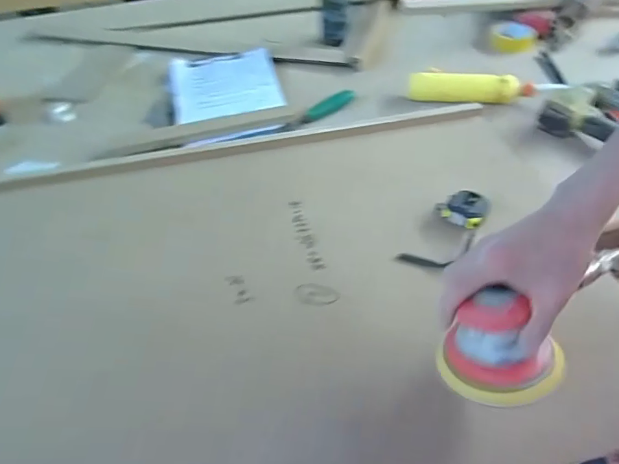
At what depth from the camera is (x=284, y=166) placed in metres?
0.740

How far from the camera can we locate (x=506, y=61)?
1001 millimetres

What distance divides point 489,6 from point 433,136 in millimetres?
476

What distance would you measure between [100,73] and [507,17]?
95.7 centimetres

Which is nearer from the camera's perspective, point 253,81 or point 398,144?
point 398,144

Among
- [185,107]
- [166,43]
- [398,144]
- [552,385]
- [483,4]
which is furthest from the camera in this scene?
[166,43]

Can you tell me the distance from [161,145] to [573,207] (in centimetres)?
67.6

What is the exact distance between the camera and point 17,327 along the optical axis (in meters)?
0.689

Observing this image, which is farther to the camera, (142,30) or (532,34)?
(142,30)

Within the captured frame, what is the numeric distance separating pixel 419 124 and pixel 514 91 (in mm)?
216

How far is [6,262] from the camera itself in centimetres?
71.5

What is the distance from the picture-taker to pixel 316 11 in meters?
1.226

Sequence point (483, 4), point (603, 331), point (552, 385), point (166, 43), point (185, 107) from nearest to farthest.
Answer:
point (552, 385)
point (603, 331)
point (185, 107)
point (483, 4)
point (166, 43)

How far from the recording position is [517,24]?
103.1 cm

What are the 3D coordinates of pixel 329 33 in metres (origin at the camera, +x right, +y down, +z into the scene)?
(0.051, -0.481, 1.065)

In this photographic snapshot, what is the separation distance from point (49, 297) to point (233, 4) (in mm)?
900

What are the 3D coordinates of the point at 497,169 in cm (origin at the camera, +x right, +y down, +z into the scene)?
(31.9, -10.6, 72.9)

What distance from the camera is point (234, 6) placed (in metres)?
1.214

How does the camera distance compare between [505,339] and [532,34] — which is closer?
[505,339]

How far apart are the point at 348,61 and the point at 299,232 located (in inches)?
20.50

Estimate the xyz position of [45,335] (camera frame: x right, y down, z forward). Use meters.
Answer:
(-0.400, 0.157, 0.697)

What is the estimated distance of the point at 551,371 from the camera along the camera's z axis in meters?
0.380

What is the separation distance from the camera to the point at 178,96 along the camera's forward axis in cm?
92.6
